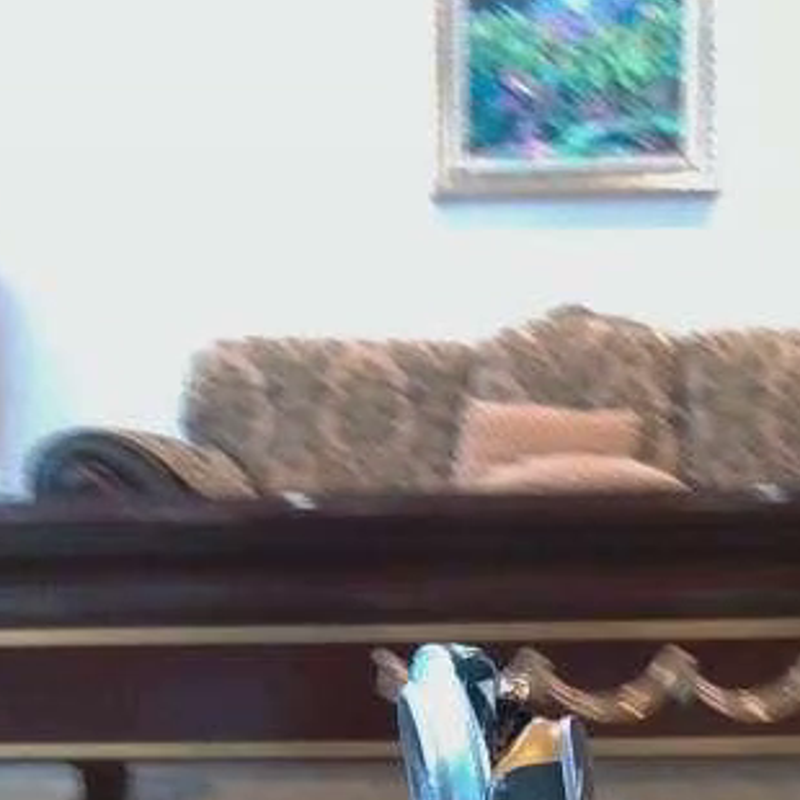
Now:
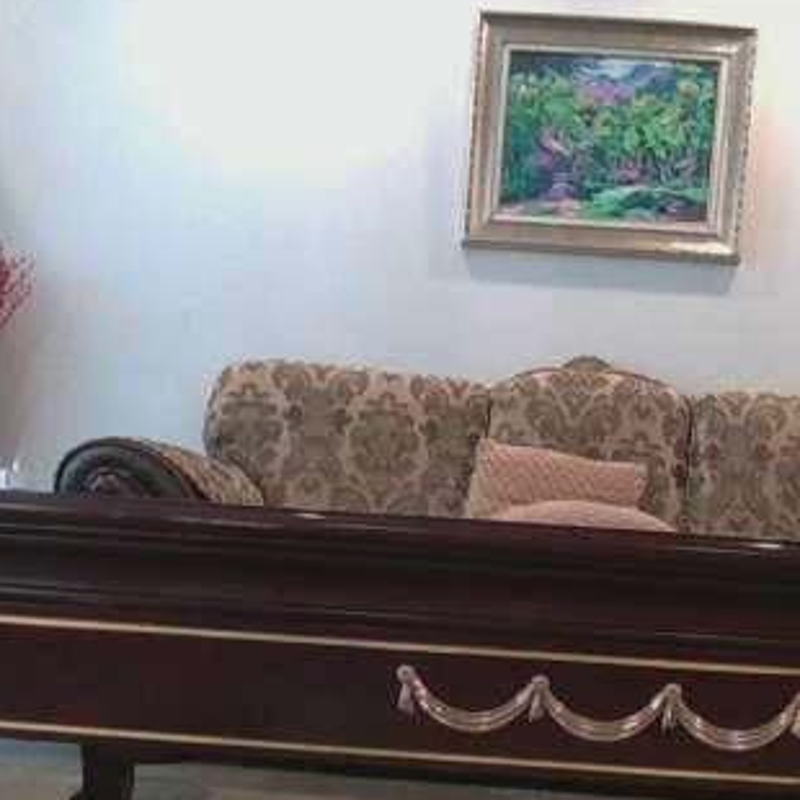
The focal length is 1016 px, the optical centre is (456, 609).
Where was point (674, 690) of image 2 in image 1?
[680, 656]
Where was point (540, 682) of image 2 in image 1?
[536, 660]
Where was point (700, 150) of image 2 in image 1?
[669, 78]
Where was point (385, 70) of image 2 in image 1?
[336, 23]
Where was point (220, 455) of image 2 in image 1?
[199, 438]
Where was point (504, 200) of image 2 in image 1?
[471, 147]
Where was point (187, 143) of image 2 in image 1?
[137, 117]
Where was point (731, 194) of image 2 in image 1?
[703, 122]
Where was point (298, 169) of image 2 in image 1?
[254, 134]
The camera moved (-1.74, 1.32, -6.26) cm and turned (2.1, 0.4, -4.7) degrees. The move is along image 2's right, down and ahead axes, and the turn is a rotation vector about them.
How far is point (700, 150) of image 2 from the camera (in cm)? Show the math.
Same point in image 1: (669, 78)
Lens distortion: small
Corrected for the turn = (669, 78) rotated by (-2.1, -0.4, 4.7) degrees = (698, 144)
Parallax in y = 144 - 150 = -6 px, too small to triangulate
Estimated depth ≈ 290.1 cm
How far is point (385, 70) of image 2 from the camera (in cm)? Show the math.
Same point in image 1: (336, 23)
Lens distortion: small
Corrected for the turn = (336, 23) rotated by (-2.1, -0.4, 4.7) degrees = (377, 63)
Parallax in x = 377 - 385 = -8 px, too small to triangulate
Estimated depth ≈ 294.0 cm
